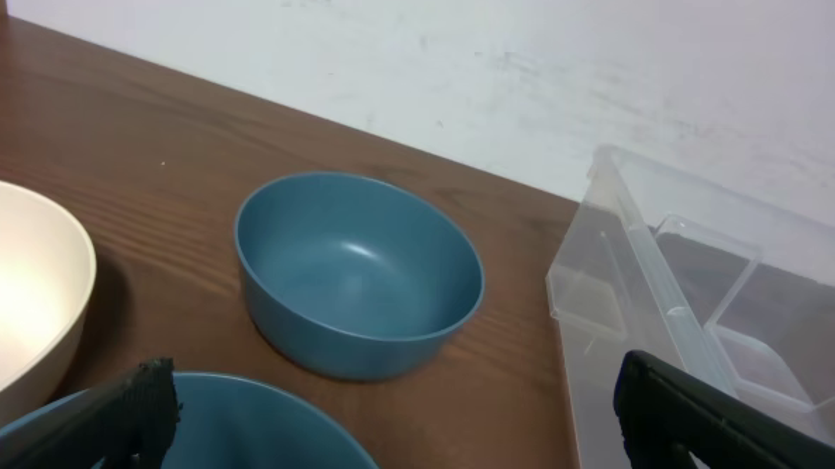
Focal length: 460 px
Along the horizontal axis, is the blue bowl at [363, 272] right of the end effector? No
To bring the white bowl at [13, 248] to the blue bowl at [363, 272], is the motion to the right or to the left in the image? right
which way do i move the gripper sideways to line up with the container at [692, 272]? right
Would the fingertips move past the blue bowl at [363, 272] with the gripper advancing 10 cm? No
The container at [692, 272] is staying where it is; to get the white bowl at [13, 248] there, must it go farther from the camera or closer to it? farther
